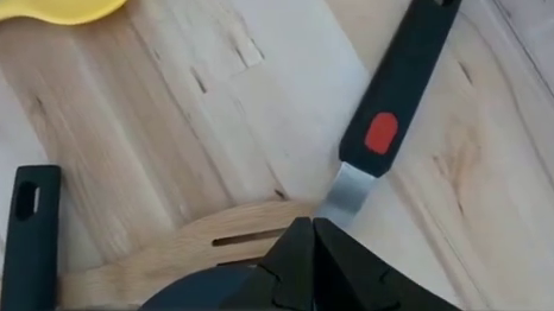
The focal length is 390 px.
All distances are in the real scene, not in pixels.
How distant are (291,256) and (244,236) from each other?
0.125 m

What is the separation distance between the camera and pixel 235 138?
0.209 meters

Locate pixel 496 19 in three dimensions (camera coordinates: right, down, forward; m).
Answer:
(0.118, -0.073, 0.209)

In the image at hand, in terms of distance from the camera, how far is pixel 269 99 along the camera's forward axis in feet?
0.691

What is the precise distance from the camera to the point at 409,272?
20.0 centimetres

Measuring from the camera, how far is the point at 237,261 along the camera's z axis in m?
0.197

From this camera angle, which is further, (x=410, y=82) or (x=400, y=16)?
(x=400, y=16)

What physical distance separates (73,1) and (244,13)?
91 mm

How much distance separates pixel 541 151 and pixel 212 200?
176 mm

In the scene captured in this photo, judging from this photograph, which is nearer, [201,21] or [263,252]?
[263,252]

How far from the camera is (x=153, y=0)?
0.715ft

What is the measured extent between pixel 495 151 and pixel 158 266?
7.32 inches

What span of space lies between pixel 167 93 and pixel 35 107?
75 mm

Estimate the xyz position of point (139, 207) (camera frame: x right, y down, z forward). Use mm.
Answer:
(-74, 28, 208)

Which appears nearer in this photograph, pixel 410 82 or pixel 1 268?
pixel 410 82

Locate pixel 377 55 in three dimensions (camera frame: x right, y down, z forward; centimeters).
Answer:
(5.4, -5.4, 21.0)

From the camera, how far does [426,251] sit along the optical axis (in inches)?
7.88

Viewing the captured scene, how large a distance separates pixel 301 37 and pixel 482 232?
141 mm

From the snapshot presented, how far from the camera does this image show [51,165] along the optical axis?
201 millimetres

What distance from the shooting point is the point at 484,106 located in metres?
0.205

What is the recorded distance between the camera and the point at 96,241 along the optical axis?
208mm
